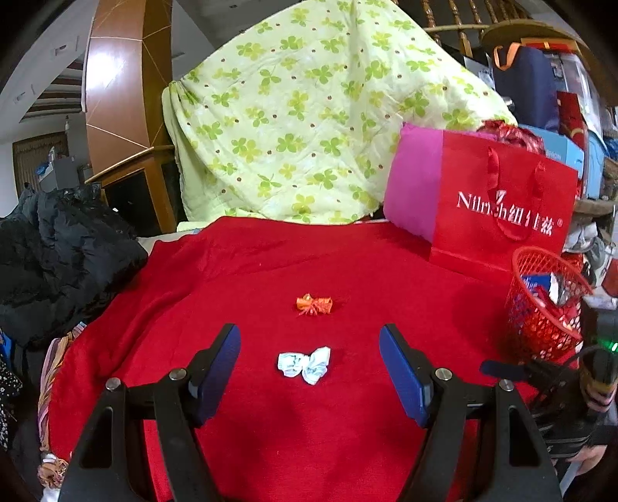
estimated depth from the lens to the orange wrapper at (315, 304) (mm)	451
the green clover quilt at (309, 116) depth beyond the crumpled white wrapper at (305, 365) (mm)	581
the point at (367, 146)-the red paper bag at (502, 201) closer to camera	red paper bag at (502, 201)
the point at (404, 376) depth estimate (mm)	80
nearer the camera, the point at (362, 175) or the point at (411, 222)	point at (411, 222)
